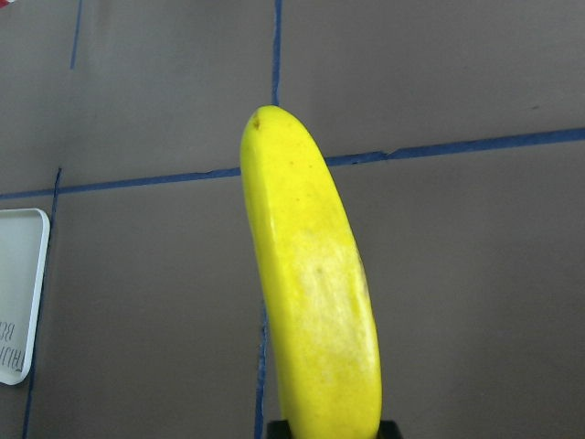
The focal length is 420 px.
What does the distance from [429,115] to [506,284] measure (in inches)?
6.51

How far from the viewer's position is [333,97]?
0.45 metres

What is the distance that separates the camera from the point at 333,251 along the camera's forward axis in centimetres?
14.0

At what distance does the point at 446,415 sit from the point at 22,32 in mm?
941

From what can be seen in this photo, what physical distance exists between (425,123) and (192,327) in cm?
33.8

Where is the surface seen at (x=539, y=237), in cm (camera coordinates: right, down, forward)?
(19.6, 1.5, 33.6)

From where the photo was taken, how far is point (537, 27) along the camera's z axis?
0.36 m

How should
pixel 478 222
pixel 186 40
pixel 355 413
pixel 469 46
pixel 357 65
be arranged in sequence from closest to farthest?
1. pixel 355 413
2. pixel 478 222
3. pixel 469 46
4. pixel 357 65
5. pixel 186 40

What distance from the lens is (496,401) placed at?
1.093 ft

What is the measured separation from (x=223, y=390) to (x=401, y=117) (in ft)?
1.11

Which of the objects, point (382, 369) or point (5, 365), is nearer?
point (382, 369)

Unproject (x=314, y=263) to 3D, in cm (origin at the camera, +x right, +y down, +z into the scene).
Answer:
(0.7, 1.5, 13.6)

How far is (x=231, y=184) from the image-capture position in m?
0.49

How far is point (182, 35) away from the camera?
0.58m

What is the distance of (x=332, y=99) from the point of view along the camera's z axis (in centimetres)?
44.8

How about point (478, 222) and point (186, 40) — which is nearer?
point (478, 222)

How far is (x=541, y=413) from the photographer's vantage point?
31.7cm
